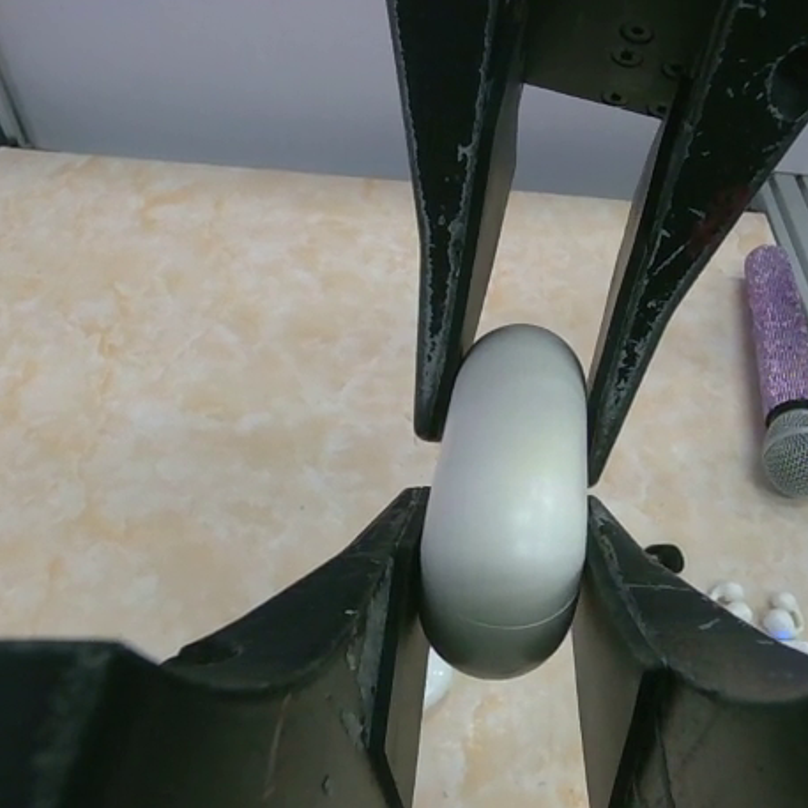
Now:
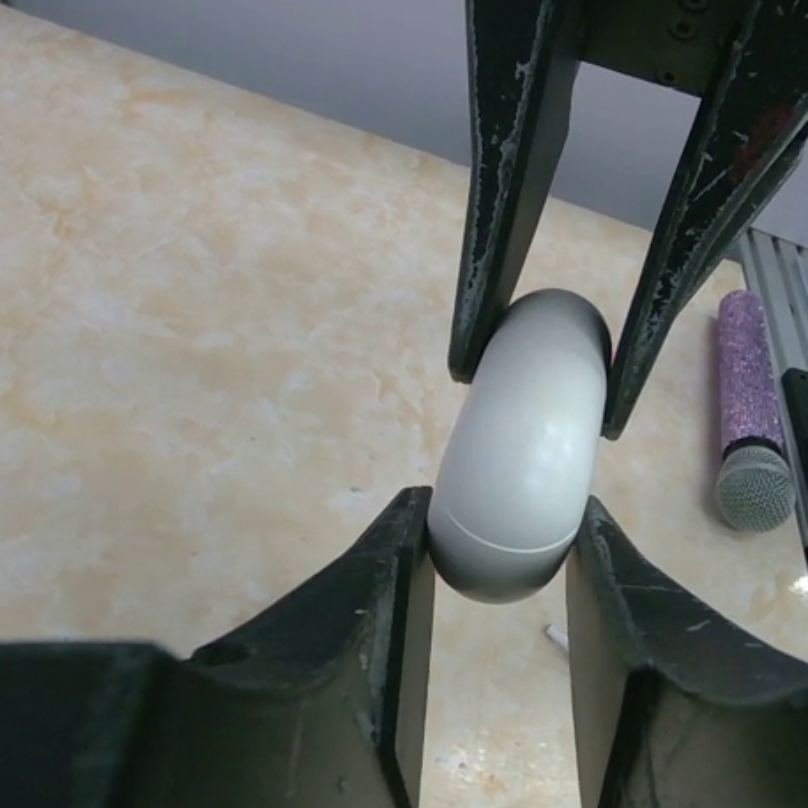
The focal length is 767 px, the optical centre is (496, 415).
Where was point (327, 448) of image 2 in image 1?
[372, 501]
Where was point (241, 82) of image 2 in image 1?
[245, 158]
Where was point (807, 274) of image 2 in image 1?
out of view
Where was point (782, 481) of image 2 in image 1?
out of view
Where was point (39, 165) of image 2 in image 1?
[77, 292]
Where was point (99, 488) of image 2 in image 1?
[174, 584]
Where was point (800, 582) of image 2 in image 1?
out of view
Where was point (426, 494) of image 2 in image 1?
on the gripper
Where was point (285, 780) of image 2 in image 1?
on the gripper
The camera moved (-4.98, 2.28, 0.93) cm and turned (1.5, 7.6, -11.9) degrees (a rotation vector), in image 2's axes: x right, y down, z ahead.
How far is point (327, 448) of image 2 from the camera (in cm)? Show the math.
Match in image 1: (372, 501)
Lens distortion: small
With the camera's turn undone = (372, 501) rotated by (-1.5, -7.6, 11.9) degrees = (247, 485)
Parallax in x = 247 − 327 = -80 px
Pixels from centre = 247 − 496 = -249 px
Depth = (focal length × move right − pixels from centre × move ahead) / parallax = (767 × (-4.98) − (-249) × 0.93) / (-80) = (-3819.66 − (-231.57)) / (-80) = -3588.09 / (-80) = 44.9 cm
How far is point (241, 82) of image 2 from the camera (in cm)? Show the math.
Match in image 1: (245, 158)
Lens distortion: small
With the camera's turn undone = (245, 158) rotated by (-1.5, -7.6, 11.9) degrees = (191, 109)
Parallax in x = 191 − 241 = -50 px
Pixels from centre = 191 − 496 = -305 px
Depth = (focal length × move right − pixels from centre × move ahead) / parallax = (767 × (-4.98) − (-305) × 0.93) / (-50) = (-3819.66 − (-283.65)) / (-50) = -3536.01 / (-50) = 70.7 cm
